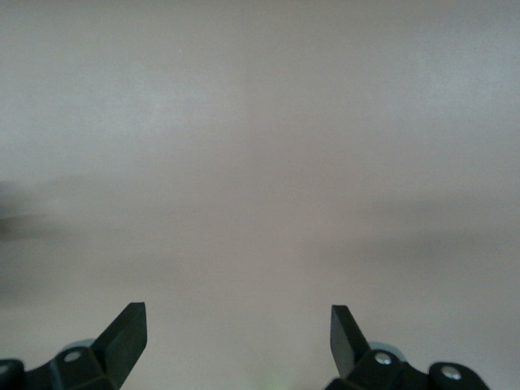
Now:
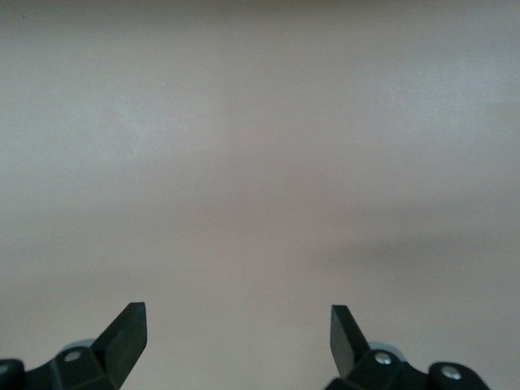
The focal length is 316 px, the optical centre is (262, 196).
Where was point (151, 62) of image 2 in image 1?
[168, 28]
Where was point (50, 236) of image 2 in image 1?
[66, 206]
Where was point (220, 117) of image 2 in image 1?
[238, 86]
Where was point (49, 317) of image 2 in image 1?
[65, 286]
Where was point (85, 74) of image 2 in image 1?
[101, 40]
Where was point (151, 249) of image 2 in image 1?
[166, 222]
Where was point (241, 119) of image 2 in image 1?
[260, 88]
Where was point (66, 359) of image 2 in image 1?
on the gripper
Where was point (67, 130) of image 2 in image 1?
[83, 98]
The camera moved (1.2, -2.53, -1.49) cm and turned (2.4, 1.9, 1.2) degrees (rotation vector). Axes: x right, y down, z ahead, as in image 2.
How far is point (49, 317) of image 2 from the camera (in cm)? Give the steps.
Match in image 1: (65, 286)
Lens distortion: small
With the camera's turn undone = (65, 286) rotated by (-2.4, -1.9, -1.2) degrees = (49, 307)
Shift in y = 307 - 317 = -10 px
Pixels from centre = 307 - 196 = 111 px
Depth = (focal length * move down - pixels from centre * move ahead) / shift = (316 * (-2.53) - 111 * (-1.49)) / (-10) = (-799.48 - (-165.39)) / (-10) = -634.09 / (-10) = 63.4 cm
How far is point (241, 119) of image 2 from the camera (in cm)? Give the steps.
Match in image 1: (260, 88)
Lens distortion: small
With the camera's turn undone = (260, 88) rotated by (-2.4, -1.9, -1.2) degrees = (248, 103)
Shift in y = 103 - 119 = -16 px
Pixels from centre = 103 - 196 = -93 px
Depth = (focal length * move down - pixels from centre * move ahead) / shift = (316 * (-2.53) - (-93) * (-1.49)) / (-16) = (-799.48 - 138.57) / (-16) = -938.05 / (-16) = 58.6 cm
